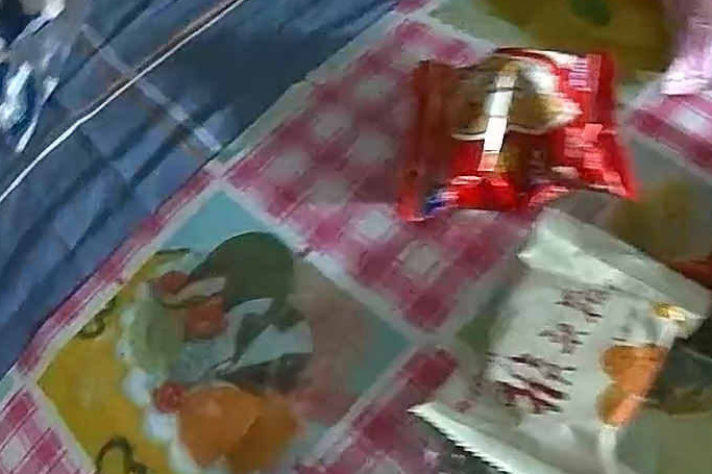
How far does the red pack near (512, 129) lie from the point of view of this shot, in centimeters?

approx. 21.7 cm

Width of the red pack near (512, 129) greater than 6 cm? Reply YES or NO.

YES

